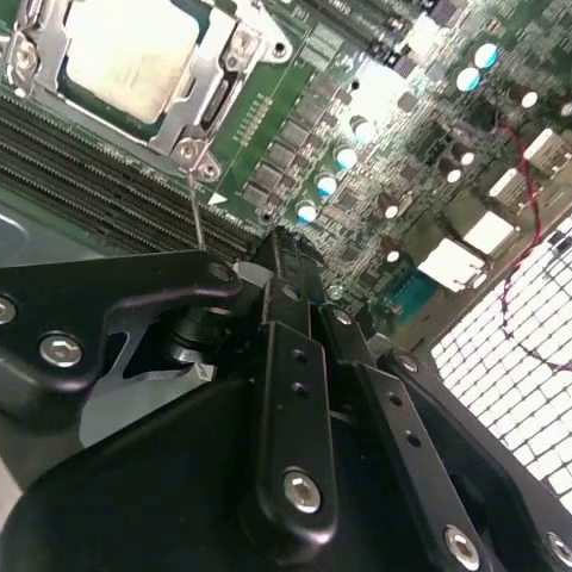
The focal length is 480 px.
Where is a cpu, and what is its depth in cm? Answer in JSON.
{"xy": [131, 54], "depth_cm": 17.3}
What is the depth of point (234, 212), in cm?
21.3
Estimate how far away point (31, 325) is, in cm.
7.0
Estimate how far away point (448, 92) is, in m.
0.183
